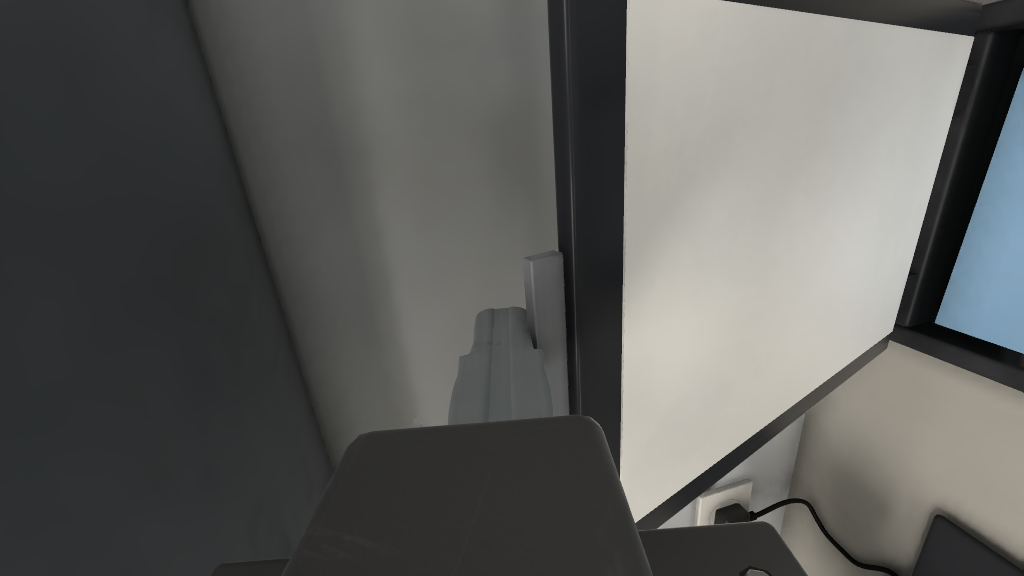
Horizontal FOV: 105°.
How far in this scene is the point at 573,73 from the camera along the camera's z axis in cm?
11.6

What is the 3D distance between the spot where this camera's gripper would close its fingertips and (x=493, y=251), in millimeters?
190

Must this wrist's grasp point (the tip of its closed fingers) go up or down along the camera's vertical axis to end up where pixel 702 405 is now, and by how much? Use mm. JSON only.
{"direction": "down", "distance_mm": 44}

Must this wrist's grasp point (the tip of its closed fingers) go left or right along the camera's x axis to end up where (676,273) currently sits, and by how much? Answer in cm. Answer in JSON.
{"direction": "right", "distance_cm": 7.2}

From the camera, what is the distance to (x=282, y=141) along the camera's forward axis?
28.6 centimetres

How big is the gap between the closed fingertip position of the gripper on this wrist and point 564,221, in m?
0.06

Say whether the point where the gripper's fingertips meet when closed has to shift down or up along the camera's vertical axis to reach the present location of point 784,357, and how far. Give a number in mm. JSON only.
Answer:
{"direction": "down", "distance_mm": 26}

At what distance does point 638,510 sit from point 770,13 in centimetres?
22.4

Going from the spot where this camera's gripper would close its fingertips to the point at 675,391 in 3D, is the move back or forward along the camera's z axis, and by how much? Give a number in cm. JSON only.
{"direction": "forward", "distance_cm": 2.0}

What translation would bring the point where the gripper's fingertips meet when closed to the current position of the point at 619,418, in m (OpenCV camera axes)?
(0.050, 0.040, 0.003)

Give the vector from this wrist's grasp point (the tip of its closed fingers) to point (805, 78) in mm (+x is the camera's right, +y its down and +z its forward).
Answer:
(134, -109, 9)

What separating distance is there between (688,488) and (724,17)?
0.23 metres

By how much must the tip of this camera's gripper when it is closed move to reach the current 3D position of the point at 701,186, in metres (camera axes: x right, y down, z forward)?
(0.079, -0.056, -0.010)

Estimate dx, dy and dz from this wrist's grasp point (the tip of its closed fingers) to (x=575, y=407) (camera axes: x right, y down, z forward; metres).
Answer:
(0.029, 0.032, -0.009)

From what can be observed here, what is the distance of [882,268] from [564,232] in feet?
0.99

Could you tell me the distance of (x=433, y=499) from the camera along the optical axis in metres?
0.04

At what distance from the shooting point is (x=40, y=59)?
0.14 m

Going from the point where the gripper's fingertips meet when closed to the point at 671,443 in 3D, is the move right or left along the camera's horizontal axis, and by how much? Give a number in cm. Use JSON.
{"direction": "right", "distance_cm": 8.3}

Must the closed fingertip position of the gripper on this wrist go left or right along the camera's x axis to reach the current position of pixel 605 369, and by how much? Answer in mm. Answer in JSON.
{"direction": "right", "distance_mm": 41}

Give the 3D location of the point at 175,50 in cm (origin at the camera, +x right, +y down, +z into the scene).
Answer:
(-19.3, -13.6, 22.7)
